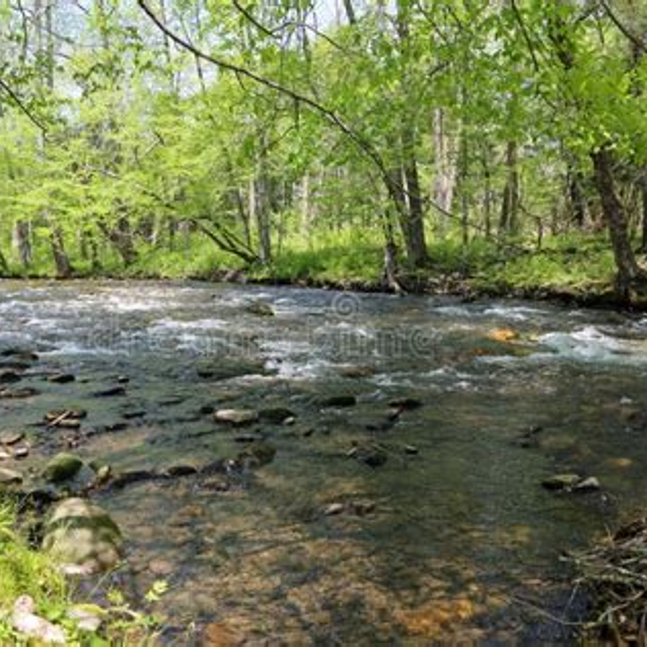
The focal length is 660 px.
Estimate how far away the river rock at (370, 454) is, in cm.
612.5
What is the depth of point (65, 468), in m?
5.512
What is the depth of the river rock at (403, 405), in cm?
786.3
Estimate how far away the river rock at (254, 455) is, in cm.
607.8
